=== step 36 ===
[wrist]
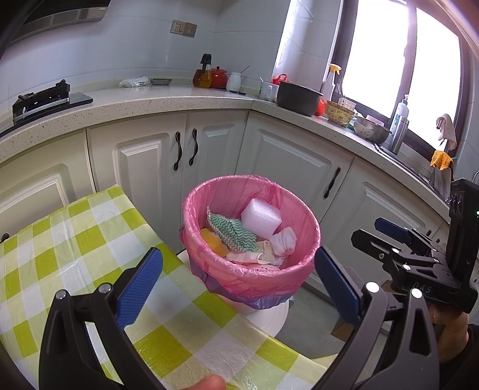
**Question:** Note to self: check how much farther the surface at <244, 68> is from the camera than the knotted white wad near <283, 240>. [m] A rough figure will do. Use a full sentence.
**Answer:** Depth-wise, the surface at <244, 68> exceeds the knotted white wad near <283, 240> by 0.48 metres.

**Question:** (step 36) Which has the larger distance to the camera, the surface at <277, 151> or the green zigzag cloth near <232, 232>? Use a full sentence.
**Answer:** Comparing how far the surface at <277, 151> and the green zigzag cloth near <232, 232> are from the camera, the farther is the surface at <277, 151>.

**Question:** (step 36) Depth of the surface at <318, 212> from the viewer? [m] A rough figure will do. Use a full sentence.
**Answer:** From where the picture was taken, the surface at <318, 212> is about 0.68 metres away.

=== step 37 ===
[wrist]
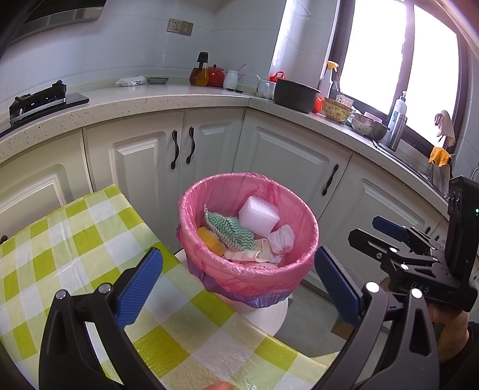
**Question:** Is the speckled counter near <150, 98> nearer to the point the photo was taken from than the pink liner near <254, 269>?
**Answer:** no

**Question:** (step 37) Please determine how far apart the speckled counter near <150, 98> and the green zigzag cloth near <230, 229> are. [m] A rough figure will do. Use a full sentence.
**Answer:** As the crow flies, the speckled counter near <150, 98> to the green zigzag cloth near <230, 229> is 0.34 metres.

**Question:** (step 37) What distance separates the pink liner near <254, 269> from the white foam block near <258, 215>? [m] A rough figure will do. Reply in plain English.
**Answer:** Straight-line distance, the pink liner near <254, 269> to the white foam block near <258, 215>: 0.15 metres.

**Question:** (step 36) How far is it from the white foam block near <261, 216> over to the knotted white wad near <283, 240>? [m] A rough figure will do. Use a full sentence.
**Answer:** A string stretched from the white foam block near <261, 216> to the knotted white wad near <283, 240> would measure 0.07 metres.

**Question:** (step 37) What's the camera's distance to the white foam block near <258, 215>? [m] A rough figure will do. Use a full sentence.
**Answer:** The z-distance from the camera to the white foam block near <258, 215> is 0.35 metres.

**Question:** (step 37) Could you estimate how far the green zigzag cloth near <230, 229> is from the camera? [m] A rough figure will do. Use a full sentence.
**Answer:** Relative to the camera, the green zigzag cloth near <230, 229> sits at a depth of 0.35 metres.

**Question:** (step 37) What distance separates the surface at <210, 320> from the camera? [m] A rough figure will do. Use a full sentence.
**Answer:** In camera coordinates, the surface at <210, 320> has a depth of 0.21 metres.

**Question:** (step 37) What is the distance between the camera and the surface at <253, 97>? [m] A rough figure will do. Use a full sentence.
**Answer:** Seen from the camera, the surface at <253, 97> lies at a depth of 0.65 metres.

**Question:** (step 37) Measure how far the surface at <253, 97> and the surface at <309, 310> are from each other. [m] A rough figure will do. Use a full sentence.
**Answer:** The straight-line distance between the surface at <253, 97> and the surface at <309, 310> is 1.08 metres.

